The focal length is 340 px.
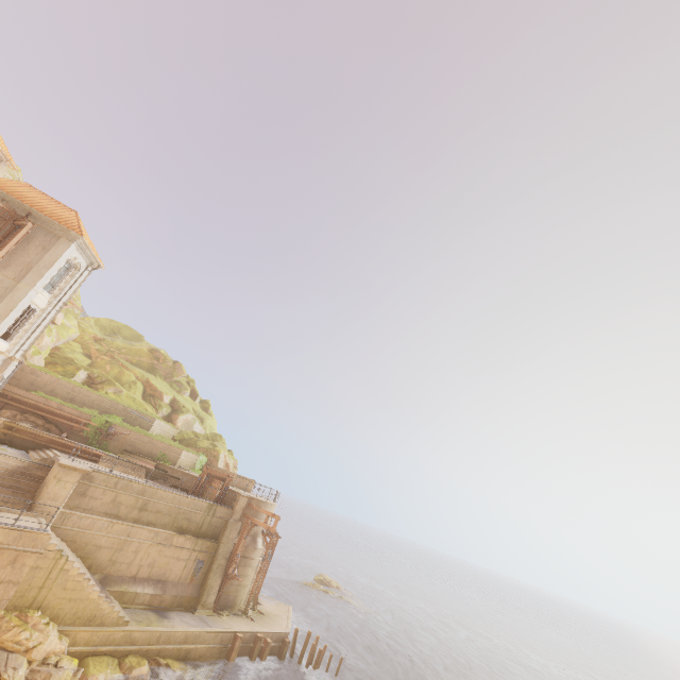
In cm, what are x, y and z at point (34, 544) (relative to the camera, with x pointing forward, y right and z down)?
(1450, -1303, 872)

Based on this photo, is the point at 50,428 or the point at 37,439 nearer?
the point at 37,439

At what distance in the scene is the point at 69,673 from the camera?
14.4 meters

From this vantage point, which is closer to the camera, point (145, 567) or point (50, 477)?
point (50, 477)

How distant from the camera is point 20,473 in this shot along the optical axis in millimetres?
17344

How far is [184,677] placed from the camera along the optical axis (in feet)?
58.1

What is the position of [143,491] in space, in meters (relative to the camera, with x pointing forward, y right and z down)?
(20.25, -11.68, 9.02)

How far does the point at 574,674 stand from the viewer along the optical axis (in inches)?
2203

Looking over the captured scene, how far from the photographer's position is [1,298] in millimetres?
20203

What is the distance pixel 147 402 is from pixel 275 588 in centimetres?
2817

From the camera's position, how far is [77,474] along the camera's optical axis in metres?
17.5

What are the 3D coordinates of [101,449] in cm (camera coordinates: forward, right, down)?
(2478, -1739, 802)

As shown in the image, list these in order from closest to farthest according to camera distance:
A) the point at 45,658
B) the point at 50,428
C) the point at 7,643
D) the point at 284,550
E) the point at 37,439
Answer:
1. the point at 7,643
2. the point at 45,658
3. the point at 37,439
4. the point at 50,428
5. the point at 284,550

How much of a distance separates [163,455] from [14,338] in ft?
41.5

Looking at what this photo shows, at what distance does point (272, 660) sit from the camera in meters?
22.5

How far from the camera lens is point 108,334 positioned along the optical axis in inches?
1598

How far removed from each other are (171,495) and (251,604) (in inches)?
470

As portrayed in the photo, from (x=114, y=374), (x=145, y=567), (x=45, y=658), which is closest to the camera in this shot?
(x=45, y=658)

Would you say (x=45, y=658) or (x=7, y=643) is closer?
(x=7, y=643)

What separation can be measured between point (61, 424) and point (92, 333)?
53.0 feet

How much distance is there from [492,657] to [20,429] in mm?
62549

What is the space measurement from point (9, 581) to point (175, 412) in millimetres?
23284

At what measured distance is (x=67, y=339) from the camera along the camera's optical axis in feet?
108
